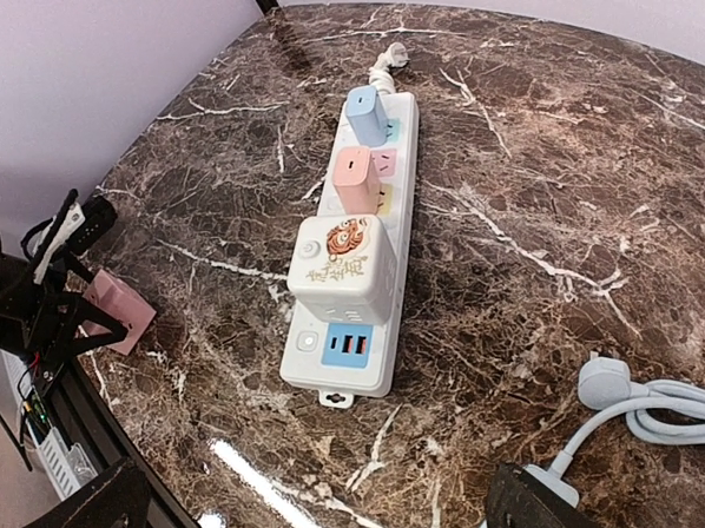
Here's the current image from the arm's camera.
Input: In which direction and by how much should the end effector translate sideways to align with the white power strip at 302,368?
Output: Probably 1.2 cm to the left.
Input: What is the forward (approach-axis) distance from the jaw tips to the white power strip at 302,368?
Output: 17.0 cm from the fingertips.
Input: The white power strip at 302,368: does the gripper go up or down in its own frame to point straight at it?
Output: It's down.
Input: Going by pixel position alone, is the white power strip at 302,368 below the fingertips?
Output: No.
